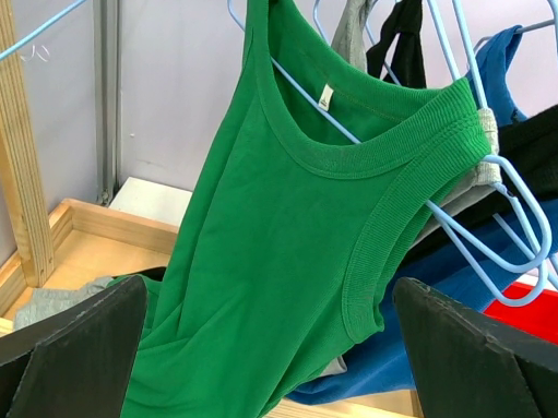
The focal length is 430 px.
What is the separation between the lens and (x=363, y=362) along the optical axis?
37.6cm

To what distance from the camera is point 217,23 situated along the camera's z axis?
627 millimetres

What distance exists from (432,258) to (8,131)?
40.1 centimetres

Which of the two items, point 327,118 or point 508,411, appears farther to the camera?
point 327,118

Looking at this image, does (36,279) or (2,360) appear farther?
(36,279)

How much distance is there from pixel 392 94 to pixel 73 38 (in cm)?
46.9

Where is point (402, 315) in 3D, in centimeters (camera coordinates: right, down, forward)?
(4.2, 3.6, 14.2)

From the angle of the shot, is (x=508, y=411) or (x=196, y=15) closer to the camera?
(x=508, y=411)

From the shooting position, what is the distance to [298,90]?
14.06 inches

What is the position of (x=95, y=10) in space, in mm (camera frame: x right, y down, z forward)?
(-254, -274, 599)

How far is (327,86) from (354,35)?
0.222ft

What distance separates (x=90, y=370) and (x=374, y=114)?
24.2 centimetres

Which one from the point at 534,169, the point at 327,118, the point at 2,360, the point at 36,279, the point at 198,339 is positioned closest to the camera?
the point at 2,360

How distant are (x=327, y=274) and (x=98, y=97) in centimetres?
53.0

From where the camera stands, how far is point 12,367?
0.236 feet

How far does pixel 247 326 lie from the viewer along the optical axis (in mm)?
414

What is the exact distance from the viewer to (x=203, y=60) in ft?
2.171

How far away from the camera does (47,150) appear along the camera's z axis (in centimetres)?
55.9

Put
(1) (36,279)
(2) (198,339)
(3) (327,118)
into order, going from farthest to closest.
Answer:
(1) (36,279) > (2) (198,339) > (3) (327,118)

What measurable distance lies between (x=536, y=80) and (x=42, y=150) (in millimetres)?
699

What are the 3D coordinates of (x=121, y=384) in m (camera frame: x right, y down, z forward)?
(-0.046, 0.052, 0.122)

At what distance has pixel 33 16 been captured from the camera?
1.516 feet

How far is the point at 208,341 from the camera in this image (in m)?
0.424
